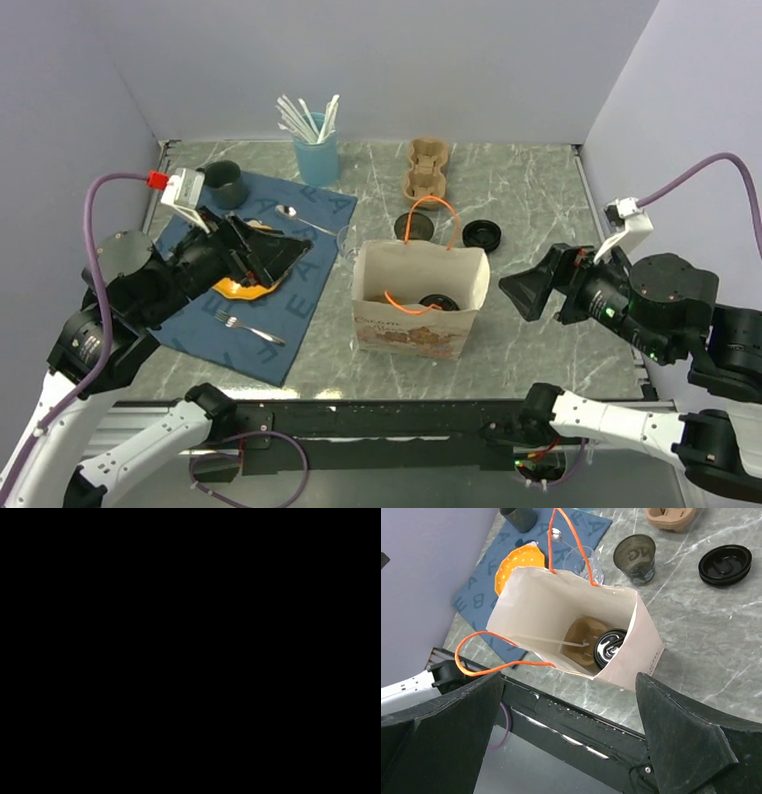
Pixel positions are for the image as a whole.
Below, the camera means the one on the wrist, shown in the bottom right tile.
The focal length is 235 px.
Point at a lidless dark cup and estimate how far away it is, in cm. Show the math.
Location: (636, 558)
Edges: (633, 583), (634, 534)
Size in pixels = sqrt((634 - 633)^2 + (583 - 534)^2) = 49 px
Physical size ≈ 10.4 cm
Distance = focal length * physical size / size in pixels = 235 * 10.4 / 49 = 49.9 cm
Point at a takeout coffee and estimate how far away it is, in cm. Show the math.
Location: (610, 647)
Edges: (593, 663), (620, 629)
Size in pixels = sqrt((620 - 593)^2 + (663 - 629)^2) = 43 px
Physical size ≈ 7.9 cm
Distance = focal length * physical size / size in pixels = 235 * 7.9 / 43 = 43.2 cm
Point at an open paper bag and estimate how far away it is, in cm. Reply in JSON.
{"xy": [542, 609], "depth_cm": 45.1}
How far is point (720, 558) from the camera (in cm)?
48.2
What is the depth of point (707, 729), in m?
0.07
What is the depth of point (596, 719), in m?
0.53
